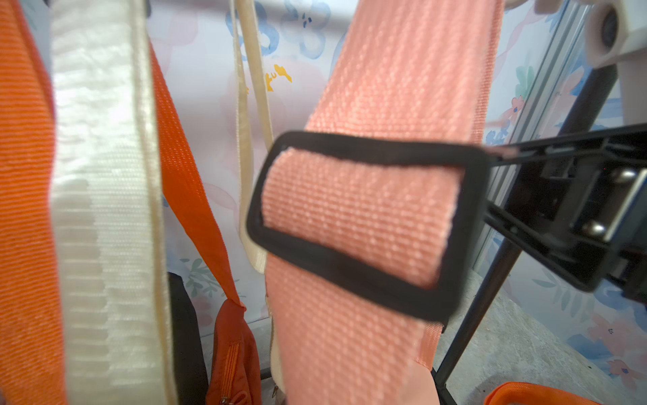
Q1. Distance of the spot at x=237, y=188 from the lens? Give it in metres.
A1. ~0.351 metres

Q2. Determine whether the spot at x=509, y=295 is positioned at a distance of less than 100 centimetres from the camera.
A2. yes

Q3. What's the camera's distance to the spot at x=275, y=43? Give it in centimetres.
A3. ~29.4 centimetres

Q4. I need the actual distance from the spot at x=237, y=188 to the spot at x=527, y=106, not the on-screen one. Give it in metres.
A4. ~0.634 metres

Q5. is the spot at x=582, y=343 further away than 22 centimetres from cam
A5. yes

